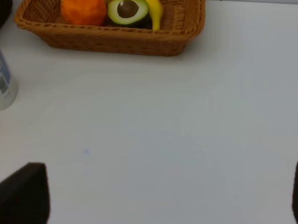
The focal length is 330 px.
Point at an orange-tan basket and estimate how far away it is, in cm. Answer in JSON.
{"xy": [179, 26], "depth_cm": 61.4}
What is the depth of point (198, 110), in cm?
48.2
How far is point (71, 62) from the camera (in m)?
0.552
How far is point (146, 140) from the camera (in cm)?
44.7
